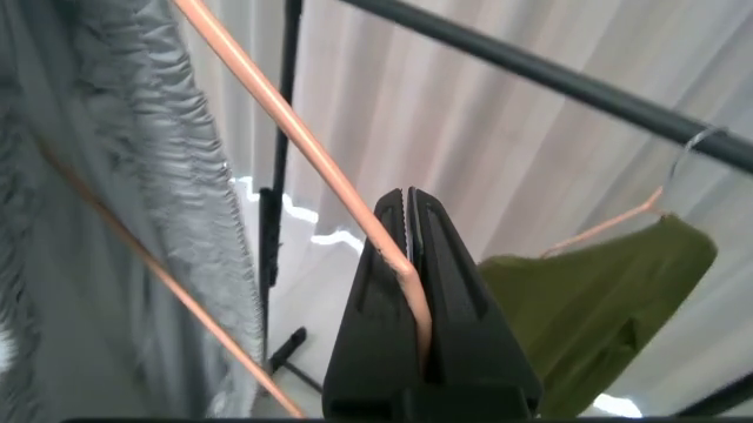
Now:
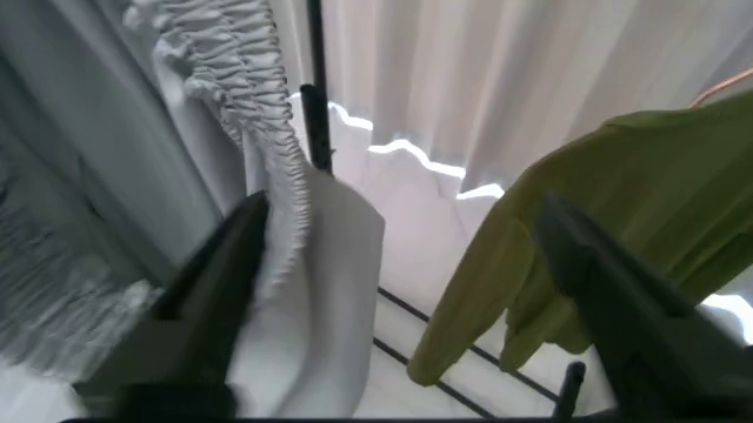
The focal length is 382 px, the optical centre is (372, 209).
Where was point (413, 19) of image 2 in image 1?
[362, 134]
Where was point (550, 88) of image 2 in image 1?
[471, 206]
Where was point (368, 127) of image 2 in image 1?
[313, 220]
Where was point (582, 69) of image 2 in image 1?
[497, 195]
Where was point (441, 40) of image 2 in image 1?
[385, 154]
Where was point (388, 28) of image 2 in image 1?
[340, 138]
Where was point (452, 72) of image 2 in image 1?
[392, 181]
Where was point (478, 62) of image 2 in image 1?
[414, 177]
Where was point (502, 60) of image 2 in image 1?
[434, 178]
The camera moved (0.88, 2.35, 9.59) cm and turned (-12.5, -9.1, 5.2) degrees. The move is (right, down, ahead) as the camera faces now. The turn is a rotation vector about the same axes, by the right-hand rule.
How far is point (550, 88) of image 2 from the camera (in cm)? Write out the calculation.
In image 1: (471, 206)
Lens distortion: small
Corrected for the turn = (471, 206) rotated by (12.5, 9.1, -5.2) degrees = (539, 106)
Disparity in y = 106 - 88 = 18 px
Pixels from centre = 106 - 209 = -103 px
Depth = (focal length * move down - pixels from centre * move ahead) / disparity = (382 * 2.35 - (-103) * 9.59) / 18 = (897.7 - (-987.77)) / 18 = 1885.47 / 18 = 104.7 cm
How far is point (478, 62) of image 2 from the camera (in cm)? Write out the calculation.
In image 1: (414, 177)
Lens distortion: small
Corrected for the turn = (414, 177) rotated by (12.5, 9.1, -5.2) degrees = (473, 81)
Disparity in y = 81 - 62 = 19 px
Pixels from centre = 81 - 209 = -128 px
Depth = (focal length * move down - pixels from centre * move ahead) / disparity = (382 * 2.35 - (-128) * 9.59) / 19 = (897.7 - (-1227.52)) / 19 = 2125.22 / 19 = 111.9 cm
